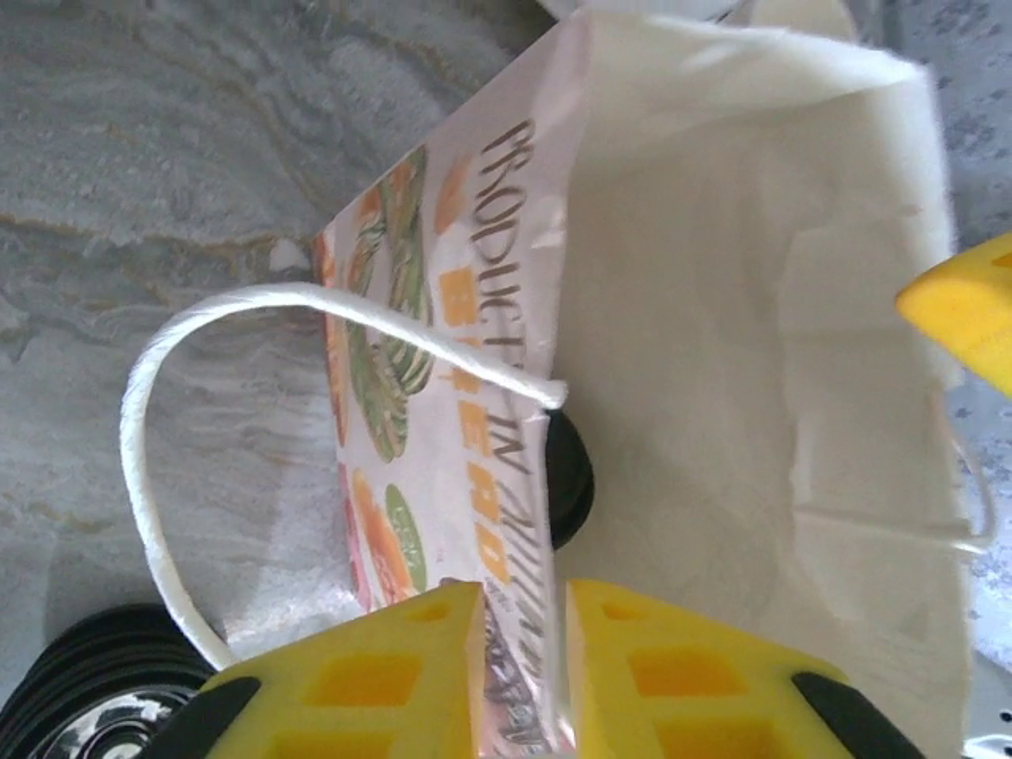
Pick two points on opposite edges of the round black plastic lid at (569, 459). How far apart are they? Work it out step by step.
Actual size ≈ 5.7 cm
Edge pixels: (566, 414), (574, 534)
Size in pixels = √((574 − 566)² + (534 − 414)²) = 120 px
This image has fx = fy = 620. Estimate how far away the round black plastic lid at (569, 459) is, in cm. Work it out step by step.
Distance from the camera = focal length × actual size ÷ size in pixels = 620 × 5.7 ÷ 120 = 29.4 cm
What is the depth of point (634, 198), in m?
0.26
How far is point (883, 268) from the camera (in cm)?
18.4
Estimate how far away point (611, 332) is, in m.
0.29
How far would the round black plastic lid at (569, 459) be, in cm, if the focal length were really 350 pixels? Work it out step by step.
Distance from the camera = focal length × actual size ÷ size in pixels = 350 × 5.7 ÷ 120 = 16.6 cm
